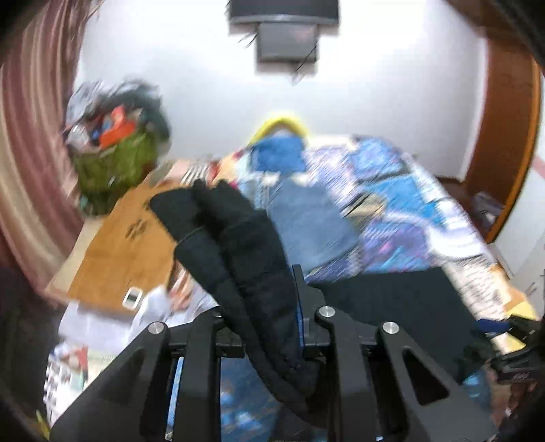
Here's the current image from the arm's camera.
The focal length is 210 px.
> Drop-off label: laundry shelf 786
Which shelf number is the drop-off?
Shelf 786
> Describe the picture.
A black gripper holds up dark fabric in front of a bed with a blue and white patterned cover and clothes on it, in a white-walled room.
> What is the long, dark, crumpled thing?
It is a piece of dark fabric, possibly clothing.
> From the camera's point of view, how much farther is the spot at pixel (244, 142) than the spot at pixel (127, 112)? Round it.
about 0.48 m
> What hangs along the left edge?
It is a long brownish-pink curtain.
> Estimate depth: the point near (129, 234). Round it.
about 0.51 m
